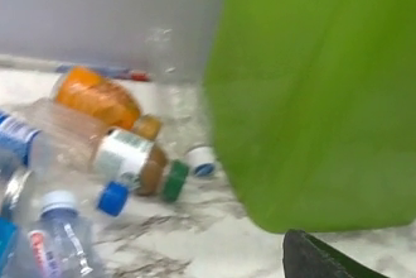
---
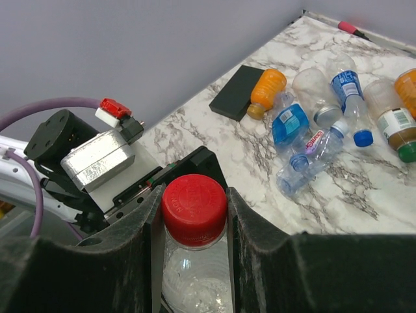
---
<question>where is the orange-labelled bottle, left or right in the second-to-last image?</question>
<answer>Left</answer>
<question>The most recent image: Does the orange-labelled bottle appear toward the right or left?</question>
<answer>Right</answer>
